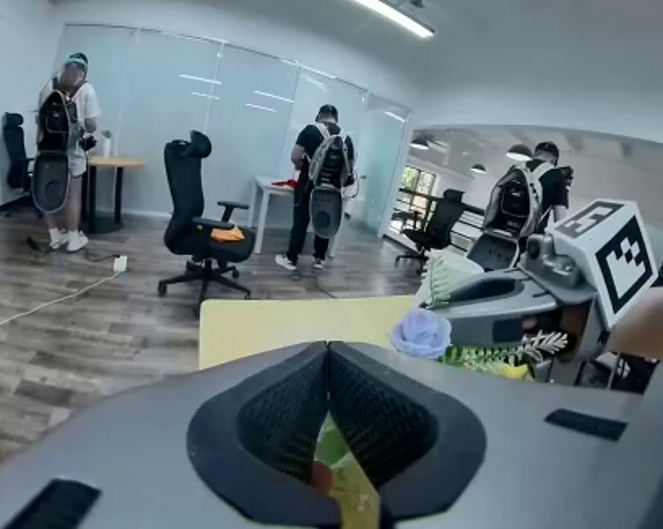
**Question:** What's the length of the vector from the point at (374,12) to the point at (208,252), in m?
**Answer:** 4.23

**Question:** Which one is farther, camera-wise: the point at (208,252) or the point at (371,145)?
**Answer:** point at (371,145)

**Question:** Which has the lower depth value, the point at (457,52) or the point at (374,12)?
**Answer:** point at (374,12)

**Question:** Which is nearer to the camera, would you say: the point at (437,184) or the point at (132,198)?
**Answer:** point at (132,198)

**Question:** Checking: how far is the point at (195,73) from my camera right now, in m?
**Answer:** 2.35

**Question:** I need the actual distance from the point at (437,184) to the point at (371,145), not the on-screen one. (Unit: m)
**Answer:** 1.62

